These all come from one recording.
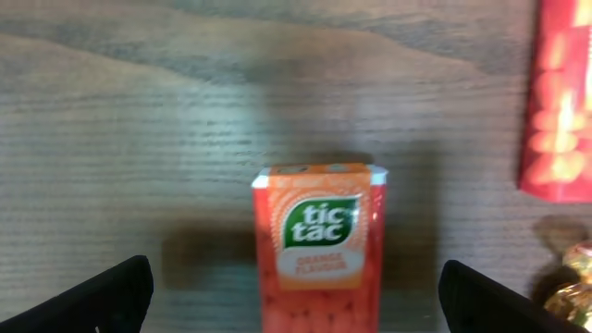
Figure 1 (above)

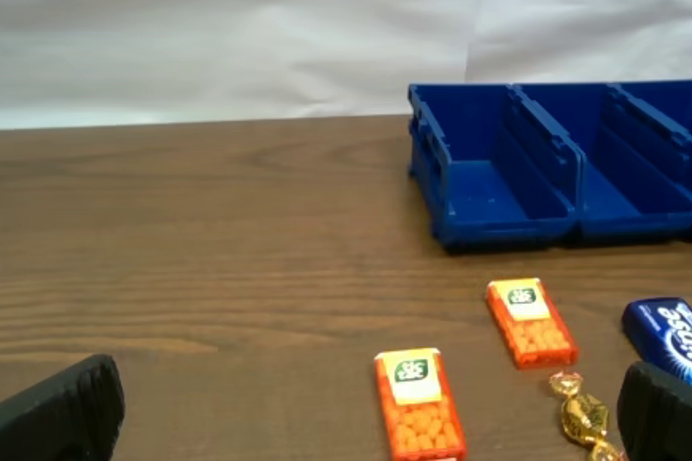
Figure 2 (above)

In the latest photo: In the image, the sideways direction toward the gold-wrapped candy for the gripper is right.
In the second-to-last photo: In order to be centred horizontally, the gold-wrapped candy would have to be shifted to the left.
